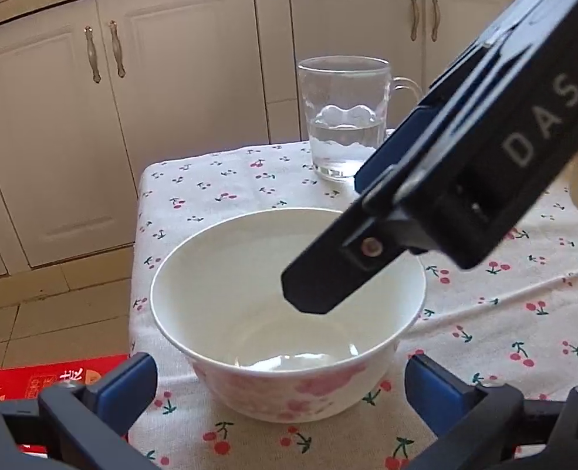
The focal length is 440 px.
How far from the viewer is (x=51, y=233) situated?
1083 millimetres

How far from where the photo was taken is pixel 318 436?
0.165m

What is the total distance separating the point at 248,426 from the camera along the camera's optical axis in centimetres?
17.1

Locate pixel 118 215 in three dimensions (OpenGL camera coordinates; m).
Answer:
(-0.461, 0.055, -1.120)

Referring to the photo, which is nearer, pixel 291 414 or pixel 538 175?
pixel 538 175

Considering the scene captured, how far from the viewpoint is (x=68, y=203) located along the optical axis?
1060mm

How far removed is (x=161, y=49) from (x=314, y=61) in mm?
725

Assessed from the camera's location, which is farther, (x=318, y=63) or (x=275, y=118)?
(x=275, y=118)

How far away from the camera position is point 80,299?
1.148m

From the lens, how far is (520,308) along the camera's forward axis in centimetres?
22.1

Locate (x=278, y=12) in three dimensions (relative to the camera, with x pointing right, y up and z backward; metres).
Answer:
(-0.024, 0.547, -0.974)

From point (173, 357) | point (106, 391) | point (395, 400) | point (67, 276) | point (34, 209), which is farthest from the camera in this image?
point (67, 276)

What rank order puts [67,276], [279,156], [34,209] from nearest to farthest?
[279,156] → [34,209] → [67,276]

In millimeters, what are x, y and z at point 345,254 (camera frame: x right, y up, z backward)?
(14, -5, -109)

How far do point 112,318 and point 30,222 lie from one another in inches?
13.94

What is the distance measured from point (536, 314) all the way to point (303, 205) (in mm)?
189

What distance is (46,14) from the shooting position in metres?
0.813

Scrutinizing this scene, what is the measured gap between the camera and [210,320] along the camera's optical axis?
0.632ft

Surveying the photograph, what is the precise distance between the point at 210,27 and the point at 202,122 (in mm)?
243

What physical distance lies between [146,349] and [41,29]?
37.91 inches

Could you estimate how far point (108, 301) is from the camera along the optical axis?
113.9 cm

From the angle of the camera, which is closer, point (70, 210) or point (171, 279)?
point (171, 279)

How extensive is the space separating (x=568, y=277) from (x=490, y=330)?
83 millimetres
